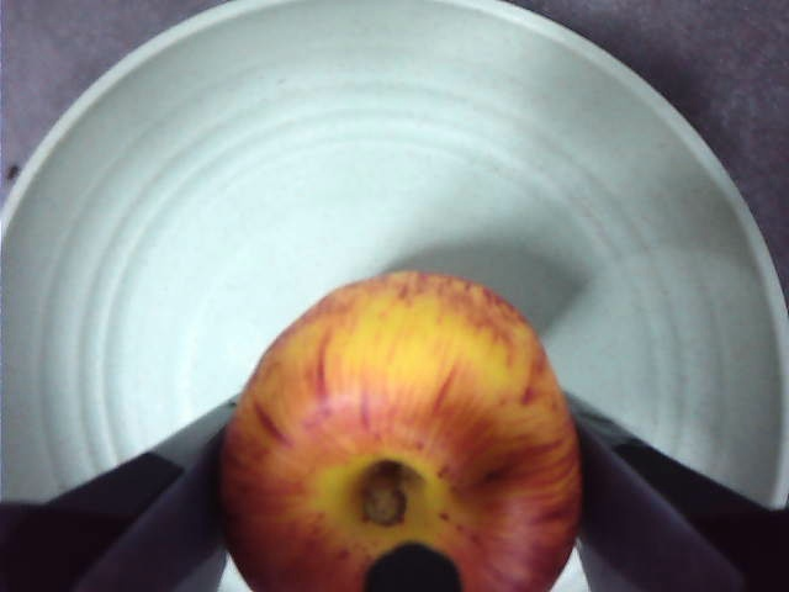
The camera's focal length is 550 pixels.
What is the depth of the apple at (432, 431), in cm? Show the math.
True span ~ 5.6 cm
Edge pixels: (227, 431), (575, 431)
Span in the image = 575 - 227 = 348 px
Depth = focal length * true span / span in the image = 550 * 5.6 / 348 = 8.9 cm
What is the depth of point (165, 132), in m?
0.140
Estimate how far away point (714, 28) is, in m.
0.137
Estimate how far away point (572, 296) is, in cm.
14.7
